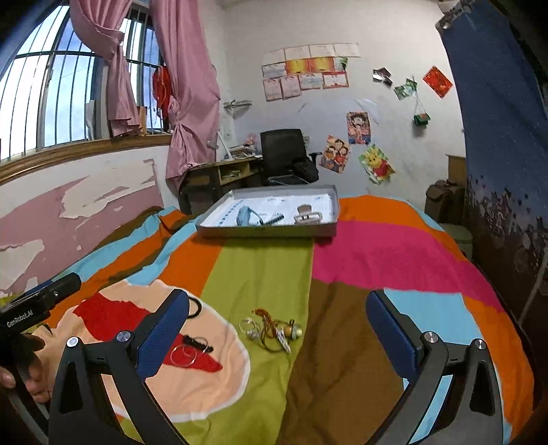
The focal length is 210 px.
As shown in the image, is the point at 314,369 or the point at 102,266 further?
the point at 102,266

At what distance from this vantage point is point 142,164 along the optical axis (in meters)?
1.09

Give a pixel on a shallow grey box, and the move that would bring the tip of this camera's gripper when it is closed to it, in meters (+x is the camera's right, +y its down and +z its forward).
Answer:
(270, 231), offset (-0.012, -0.036, 0.321)

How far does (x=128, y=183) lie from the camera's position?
0.99 meters

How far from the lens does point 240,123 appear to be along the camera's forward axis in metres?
2.24

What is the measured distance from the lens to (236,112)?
220.2 centimetres

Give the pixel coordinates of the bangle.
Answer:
(188, 352)

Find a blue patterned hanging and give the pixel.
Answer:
(506, 170)

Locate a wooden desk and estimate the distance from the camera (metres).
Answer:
(219,174), 1.340 metres

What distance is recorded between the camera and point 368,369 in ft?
0.67

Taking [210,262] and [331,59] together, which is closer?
[210,262]

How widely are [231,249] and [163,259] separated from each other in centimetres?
24.0

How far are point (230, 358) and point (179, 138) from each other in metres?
1.55

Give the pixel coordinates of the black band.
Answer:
[195,307]

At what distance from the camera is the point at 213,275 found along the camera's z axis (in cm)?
42.1

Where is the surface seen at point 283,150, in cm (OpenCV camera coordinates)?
(7.9, -80.9, 201.9)

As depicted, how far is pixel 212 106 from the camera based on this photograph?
5.448ft

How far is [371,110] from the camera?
71.12 inches

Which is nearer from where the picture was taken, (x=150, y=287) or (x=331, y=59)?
(x=150, y=287)

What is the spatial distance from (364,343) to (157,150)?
1.51 meters

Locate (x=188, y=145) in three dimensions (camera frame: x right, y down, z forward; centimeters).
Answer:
(-66.3, -64.9, 140.4)

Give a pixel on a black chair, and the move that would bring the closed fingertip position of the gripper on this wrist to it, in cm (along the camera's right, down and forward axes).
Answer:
(284, 154), offset (8.4, -80.3, 188.0)

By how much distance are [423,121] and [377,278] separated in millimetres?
2204
